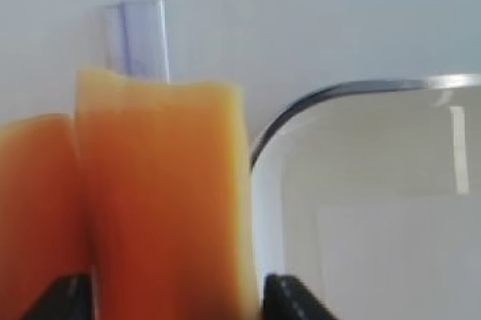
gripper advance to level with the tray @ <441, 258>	55 mm
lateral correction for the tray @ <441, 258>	right
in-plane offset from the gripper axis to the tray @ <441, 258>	right: 73 mm, then down: 24 mm
